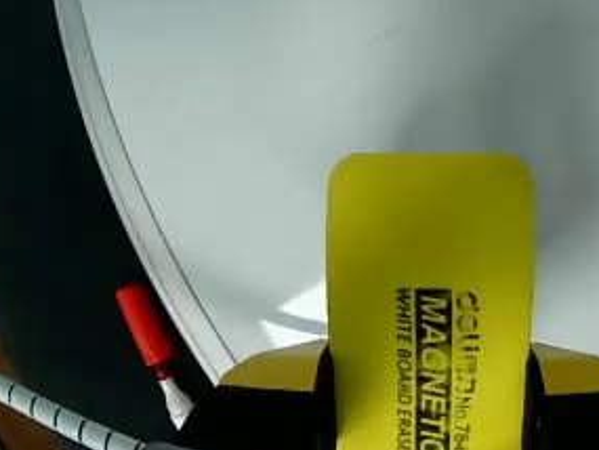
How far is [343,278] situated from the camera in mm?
96

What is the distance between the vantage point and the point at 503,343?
86 millimetres

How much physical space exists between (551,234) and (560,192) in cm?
1.7

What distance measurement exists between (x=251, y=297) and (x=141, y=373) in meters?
0.084

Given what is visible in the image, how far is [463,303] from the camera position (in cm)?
8.9

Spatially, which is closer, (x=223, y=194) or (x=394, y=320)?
(x=394, y=320)

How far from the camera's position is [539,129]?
0.482 feet

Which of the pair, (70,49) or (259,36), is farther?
(70,49)

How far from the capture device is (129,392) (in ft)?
0.715

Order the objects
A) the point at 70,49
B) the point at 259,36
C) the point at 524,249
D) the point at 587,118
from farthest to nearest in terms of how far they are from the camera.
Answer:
the point at 70,49
the point at 259,36
the point at 587,118
the point at 524,249

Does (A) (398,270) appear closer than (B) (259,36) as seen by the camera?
Yes

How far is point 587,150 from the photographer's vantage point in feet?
0.467

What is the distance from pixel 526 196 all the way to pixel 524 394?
0.045 meters

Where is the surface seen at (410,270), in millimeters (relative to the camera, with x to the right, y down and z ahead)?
(23, 10, 92)

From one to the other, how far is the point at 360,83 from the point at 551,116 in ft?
0.250

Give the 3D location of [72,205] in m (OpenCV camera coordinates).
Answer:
(-0.121, -0.005, 0.212)

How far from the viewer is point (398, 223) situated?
3.71 inches

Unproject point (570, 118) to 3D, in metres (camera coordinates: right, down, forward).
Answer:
(0.103, -0.039, 0.143)

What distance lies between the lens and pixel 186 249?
19.1 cm

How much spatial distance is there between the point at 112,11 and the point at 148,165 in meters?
0.081

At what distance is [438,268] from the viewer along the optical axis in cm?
9.1

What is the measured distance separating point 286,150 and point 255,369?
4.01 inches

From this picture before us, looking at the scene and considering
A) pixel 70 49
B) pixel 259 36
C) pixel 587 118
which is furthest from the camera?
pixel 70 49
